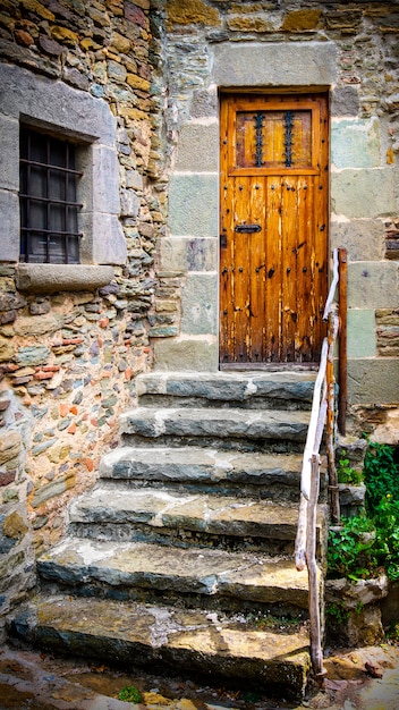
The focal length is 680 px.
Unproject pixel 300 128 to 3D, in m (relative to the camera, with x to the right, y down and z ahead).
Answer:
(0.84, -1.88, 5.64)

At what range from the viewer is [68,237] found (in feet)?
15.4

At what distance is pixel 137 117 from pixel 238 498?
2.97 meters

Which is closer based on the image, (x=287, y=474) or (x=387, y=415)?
(x=287, y=474)

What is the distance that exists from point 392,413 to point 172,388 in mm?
1787

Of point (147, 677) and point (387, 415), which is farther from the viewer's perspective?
point (387, 415)

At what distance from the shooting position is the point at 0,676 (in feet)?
11.5

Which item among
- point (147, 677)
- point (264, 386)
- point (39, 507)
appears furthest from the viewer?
point (264, 386)

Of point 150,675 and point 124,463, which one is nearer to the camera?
point 150,675

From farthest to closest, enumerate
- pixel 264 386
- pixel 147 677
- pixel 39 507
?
pixel 264 386, pixel 39 507, pixel 147 677

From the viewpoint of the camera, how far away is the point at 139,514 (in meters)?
4.41

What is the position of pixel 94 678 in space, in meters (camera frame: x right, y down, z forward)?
(-0.55, 1.69, 3.54)

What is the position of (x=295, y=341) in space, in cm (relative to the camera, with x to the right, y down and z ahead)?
(82, -11, 579)

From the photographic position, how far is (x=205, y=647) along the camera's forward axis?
137 inches

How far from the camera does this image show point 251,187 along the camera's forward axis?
5.71m

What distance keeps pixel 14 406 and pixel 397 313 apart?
3.11m

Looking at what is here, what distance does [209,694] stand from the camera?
343 centimetres

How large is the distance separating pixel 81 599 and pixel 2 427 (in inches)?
44.9

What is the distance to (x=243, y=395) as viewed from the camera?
529cm

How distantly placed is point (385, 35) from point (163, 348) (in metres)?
3.04

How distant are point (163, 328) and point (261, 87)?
2118 millimetres

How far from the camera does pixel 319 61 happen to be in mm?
5379

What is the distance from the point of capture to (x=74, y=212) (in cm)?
474
